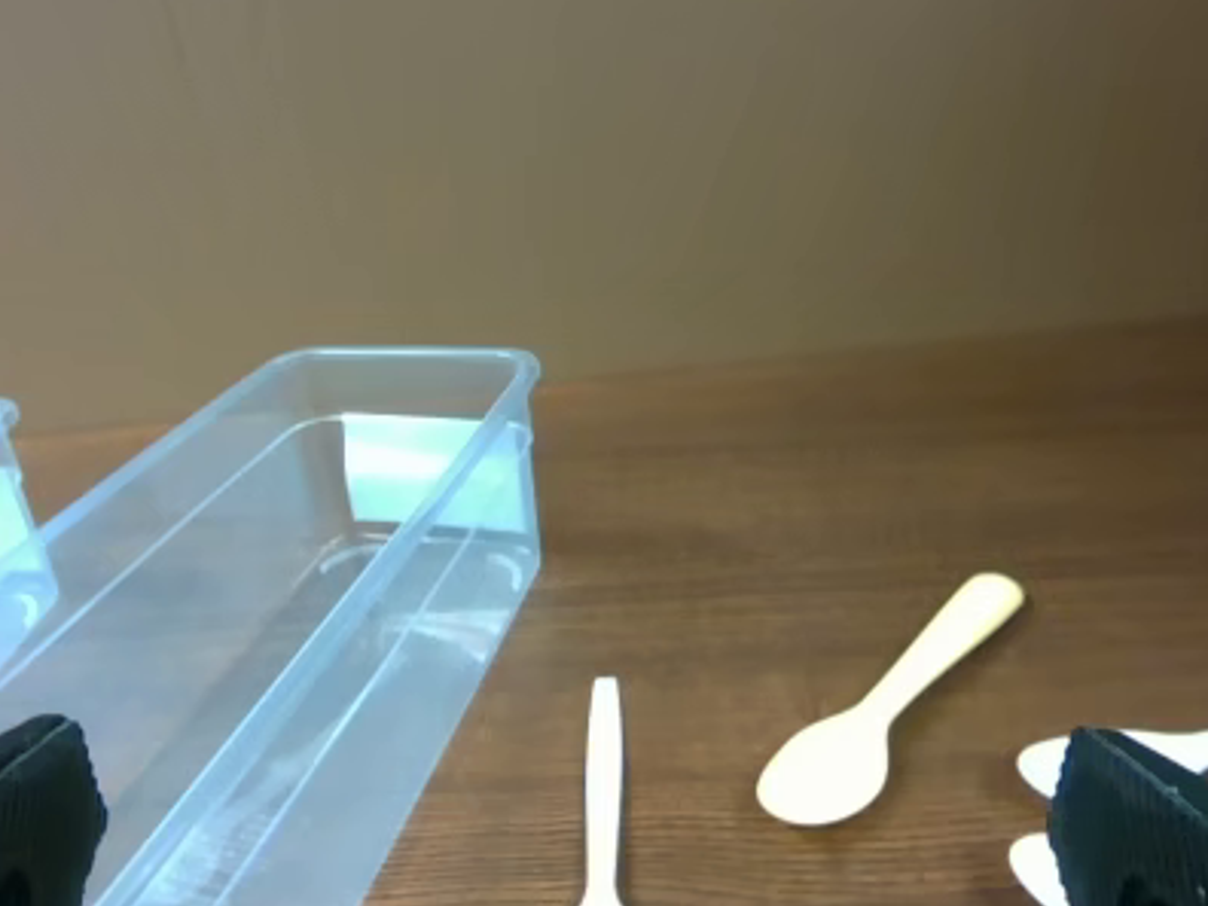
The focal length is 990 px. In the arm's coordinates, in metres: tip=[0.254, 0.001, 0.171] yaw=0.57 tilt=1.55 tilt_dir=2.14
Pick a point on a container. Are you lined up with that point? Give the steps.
Container: pixel (254, 611)
Going straight down, the gripper lands: below the image
Error right in the image: about -0.159 m
Error up in the image: about 0.273 m
Image right, in the arm's axes = (cos(yaw), sin(yaw)) = (cos(0.57), sin(0.57)) = (0.842, 0.540)
Image up, in the arm's axes = (-sin(yaw), cos(yaw)) = (-0.540, 0.842)
Move = error right * image right + error up * image up = -0.159 * (0.842, 0.540) + 0.273 * (-0.540, 0.842) = (-0.281, 0.144) m
Goal = tip + move = (0.254, 0.001) + (-0.281, 0.144) = (-0.027, 0.145) m
Length of the move = sqrt((-0.281)^2 + 0.144^2) = 0.316 m
Lined up (within 0.02 m)? 0.316 >= 0.02, so no
